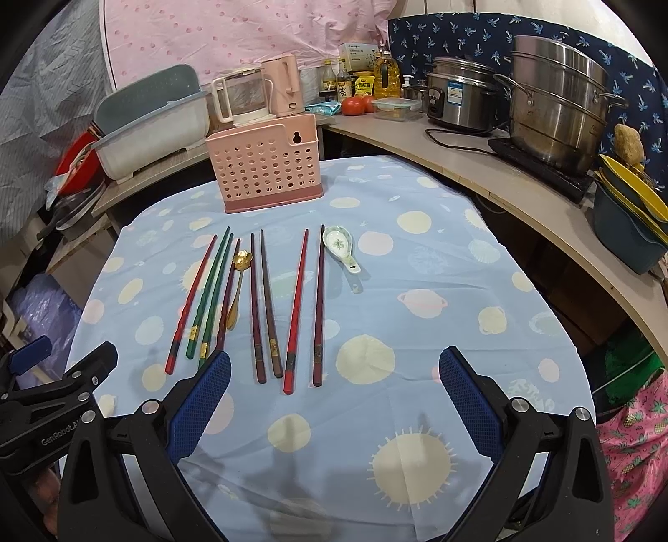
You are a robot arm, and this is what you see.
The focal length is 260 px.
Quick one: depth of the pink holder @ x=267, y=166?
38.4 cm.

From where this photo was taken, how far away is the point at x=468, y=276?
28.7 cm.

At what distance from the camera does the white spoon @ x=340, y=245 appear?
33.6 cm.

